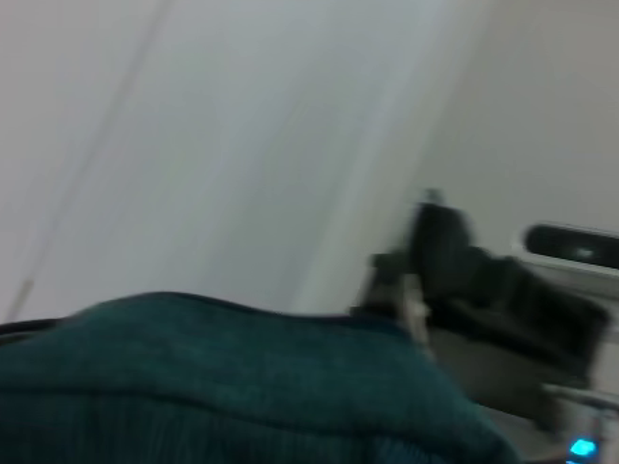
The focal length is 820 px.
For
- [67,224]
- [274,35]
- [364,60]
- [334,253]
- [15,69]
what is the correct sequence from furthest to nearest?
[334,253] > [364,60] > [274,35] > [67,224] > [15,69]

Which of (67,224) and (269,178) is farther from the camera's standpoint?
(269,178)

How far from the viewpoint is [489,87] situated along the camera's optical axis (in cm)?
142.0

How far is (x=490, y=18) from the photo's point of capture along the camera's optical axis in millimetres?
1410

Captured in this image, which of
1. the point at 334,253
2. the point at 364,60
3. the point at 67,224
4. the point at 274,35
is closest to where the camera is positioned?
the point at 67,224

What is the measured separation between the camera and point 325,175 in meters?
1.070

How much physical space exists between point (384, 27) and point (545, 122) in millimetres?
484

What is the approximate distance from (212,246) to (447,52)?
0.621m

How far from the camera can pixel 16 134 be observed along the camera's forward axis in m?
0.527

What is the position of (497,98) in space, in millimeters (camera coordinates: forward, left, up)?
(1417, -321, 229)

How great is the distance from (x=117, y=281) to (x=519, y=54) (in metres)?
0.924

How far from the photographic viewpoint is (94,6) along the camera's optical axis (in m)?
0.536

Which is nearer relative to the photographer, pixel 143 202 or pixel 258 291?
pixel 143 202

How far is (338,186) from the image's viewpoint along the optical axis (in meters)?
1.133

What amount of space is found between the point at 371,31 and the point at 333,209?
27.4 centimetres

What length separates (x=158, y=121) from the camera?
2.178 feet

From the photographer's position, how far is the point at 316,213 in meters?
1.106

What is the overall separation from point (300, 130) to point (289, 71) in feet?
0.356

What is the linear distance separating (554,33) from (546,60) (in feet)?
0.150

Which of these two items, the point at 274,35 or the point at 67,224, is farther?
the point at 274,35

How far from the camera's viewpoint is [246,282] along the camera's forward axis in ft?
3.263

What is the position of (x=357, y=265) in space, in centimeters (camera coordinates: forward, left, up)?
(141.1, -8.2, -5.7)

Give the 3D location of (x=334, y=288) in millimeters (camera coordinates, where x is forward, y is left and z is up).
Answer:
(1354, -41, -93)
